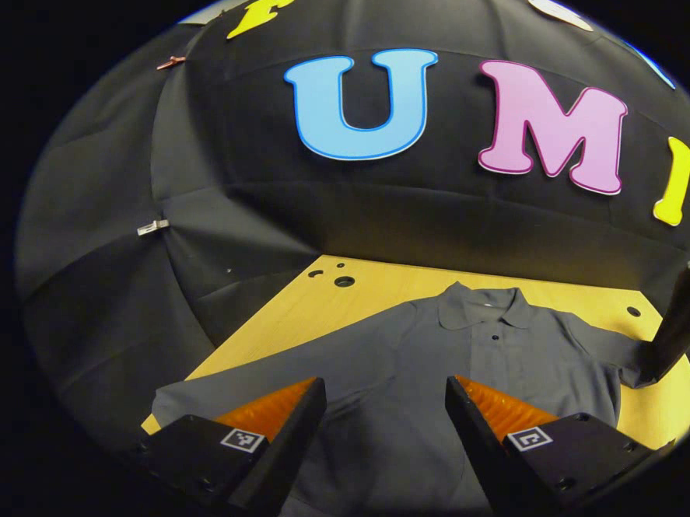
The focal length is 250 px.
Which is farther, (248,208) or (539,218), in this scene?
(248,208)

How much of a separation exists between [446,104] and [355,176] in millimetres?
273

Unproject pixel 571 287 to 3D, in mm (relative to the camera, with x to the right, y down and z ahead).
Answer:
(626, 83, 479)

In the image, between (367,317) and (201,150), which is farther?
(201,150)

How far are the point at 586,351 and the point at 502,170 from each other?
450 millimetres

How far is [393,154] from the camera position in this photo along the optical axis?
0.473 meters

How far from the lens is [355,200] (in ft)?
1.938

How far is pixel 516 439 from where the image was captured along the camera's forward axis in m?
0.051

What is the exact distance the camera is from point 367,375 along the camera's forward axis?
35.1cm

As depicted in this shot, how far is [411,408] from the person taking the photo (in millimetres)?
281

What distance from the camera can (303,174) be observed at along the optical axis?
0.587 m

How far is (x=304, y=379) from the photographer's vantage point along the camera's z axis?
355mm

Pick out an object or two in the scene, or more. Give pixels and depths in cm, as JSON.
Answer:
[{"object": "garment", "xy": [432, 365], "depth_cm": 35.2}, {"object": "table", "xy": [385, 284], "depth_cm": 62.4}]

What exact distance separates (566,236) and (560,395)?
0.418 metres

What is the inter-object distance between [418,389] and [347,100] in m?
0.620

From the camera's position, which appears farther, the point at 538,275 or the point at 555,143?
the point at 538,275

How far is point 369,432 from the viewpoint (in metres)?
0.253

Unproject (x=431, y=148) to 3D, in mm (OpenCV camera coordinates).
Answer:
(165, -258, 439)
